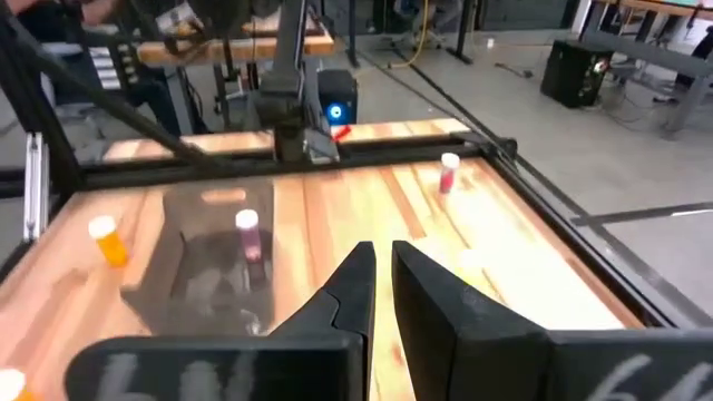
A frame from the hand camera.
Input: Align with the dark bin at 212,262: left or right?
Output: left
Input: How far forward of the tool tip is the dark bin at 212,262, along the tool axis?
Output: 315 mm
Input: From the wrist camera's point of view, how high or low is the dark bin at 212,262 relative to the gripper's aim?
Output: down by 188 mm
